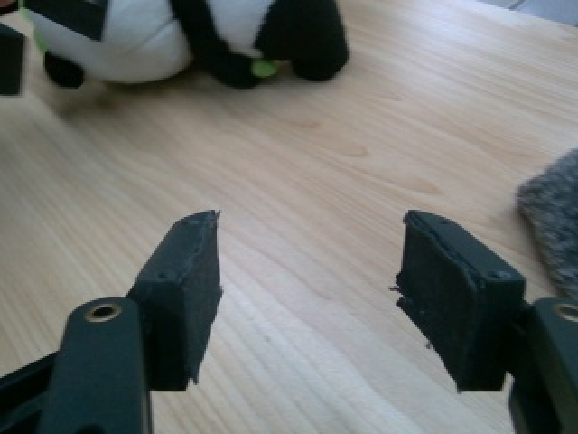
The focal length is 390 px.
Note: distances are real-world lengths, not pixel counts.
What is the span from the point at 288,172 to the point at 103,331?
7.41 inches

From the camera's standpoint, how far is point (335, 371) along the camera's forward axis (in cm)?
16.6

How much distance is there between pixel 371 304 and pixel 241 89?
7.74 inches

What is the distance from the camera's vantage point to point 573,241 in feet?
0.577

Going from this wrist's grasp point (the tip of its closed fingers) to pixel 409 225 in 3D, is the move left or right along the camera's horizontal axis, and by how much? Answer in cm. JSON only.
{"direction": "right", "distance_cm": 2.4}

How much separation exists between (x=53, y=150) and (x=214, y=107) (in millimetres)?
115

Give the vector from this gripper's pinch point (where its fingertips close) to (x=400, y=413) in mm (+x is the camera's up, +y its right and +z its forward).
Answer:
(-71, 38, 42)

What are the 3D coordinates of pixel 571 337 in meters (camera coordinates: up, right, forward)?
(-0.019, 0.044, 0.061)

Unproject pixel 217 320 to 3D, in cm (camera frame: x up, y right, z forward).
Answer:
(-4.8, -3.3, 18.2)

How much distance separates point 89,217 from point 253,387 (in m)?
0.139

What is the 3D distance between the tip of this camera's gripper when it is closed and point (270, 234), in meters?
0.101

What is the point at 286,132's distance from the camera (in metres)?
0.266

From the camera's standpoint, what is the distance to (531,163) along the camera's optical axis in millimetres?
239

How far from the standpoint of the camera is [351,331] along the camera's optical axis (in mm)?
176

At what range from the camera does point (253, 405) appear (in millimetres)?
158

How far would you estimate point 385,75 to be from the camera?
0.306m

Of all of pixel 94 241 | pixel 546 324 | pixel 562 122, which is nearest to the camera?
pixel 546 324

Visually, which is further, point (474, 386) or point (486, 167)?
point (486, 167)

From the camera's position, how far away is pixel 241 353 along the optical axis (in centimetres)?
17.2

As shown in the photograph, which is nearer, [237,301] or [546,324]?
[546,324]

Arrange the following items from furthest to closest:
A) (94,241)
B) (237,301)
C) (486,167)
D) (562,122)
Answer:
(562,122)
(486,167)
(94,241)
(237,301)

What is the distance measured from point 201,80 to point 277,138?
0.098m

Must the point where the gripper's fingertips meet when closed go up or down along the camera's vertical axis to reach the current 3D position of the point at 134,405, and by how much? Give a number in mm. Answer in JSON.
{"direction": "down", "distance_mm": 17}

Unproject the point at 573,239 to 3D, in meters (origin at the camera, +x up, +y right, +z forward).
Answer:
(-0.010, 0.126, 0.176)

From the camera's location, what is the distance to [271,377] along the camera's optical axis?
0.165m

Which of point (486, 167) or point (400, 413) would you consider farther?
point (486, 167)

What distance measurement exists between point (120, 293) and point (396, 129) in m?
0.197
